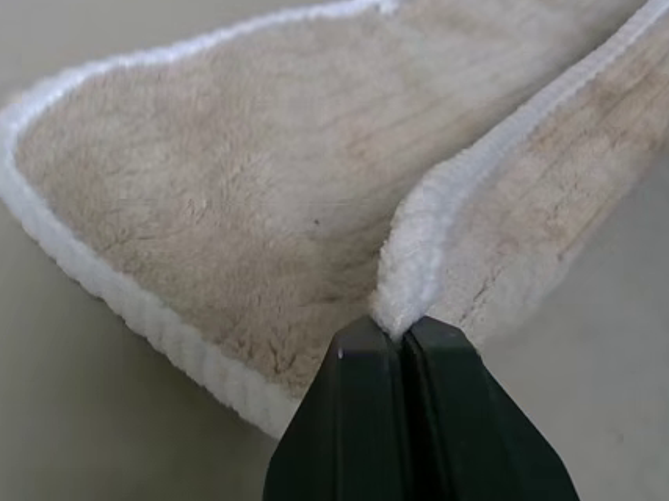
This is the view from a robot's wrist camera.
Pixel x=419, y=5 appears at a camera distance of twenty-eight centimetres.
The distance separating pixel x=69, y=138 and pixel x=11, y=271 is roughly four centimetres.
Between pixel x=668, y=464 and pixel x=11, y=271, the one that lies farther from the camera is pixel x=668, y=464.
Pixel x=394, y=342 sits eight centimetres from the camera.
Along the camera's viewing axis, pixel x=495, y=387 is seven centimetres out.
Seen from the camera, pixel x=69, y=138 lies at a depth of sixteen centimetres.
